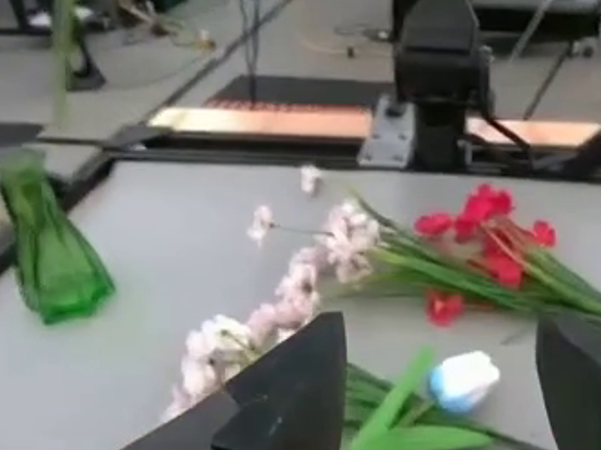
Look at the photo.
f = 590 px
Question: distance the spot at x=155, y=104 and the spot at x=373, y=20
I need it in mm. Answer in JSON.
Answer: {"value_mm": 1836}

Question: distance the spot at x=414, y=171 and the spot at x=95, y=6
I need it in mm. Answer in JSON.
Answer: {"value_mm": 4255}

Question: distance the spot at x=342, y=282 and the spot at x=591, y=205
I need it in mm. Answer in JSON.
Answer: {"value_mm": 261}

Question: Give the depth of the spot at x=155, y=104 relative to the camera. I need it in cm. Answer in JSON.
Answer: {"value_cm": 325.6}

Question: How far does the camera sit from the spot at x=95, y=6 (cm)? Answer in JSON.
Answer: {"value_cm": 432.2}

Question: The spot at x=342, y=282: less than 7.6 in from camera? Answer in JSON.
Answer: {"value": false}

